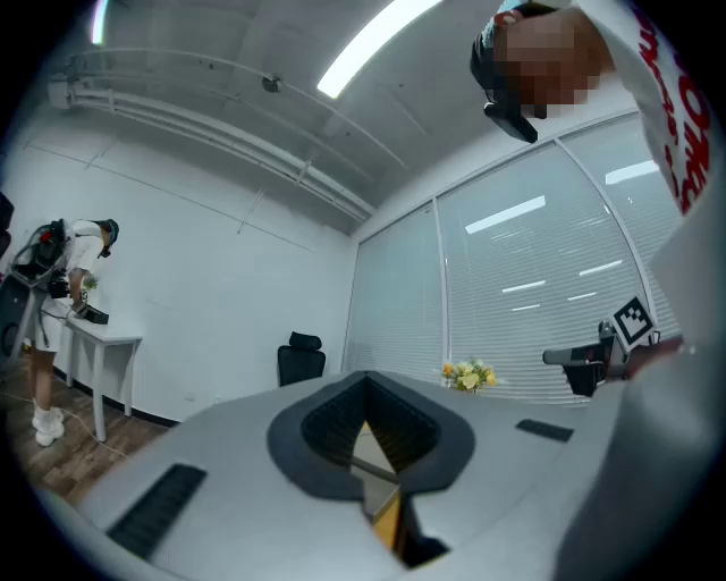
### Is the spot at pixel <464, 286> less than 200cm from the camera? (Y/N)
Y

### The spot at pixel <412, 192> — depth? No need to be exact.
around 158cm

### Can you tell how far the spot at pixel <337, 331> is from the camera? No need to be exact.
around 186cm

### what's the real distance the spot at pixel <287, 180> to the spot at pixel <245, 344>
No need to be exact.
around 206cm

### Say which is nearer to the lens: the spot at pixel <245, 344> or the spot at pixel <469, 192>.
the spot at pixel <469, 192>

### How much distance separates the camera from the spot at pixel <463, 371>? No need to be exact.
around 53cm

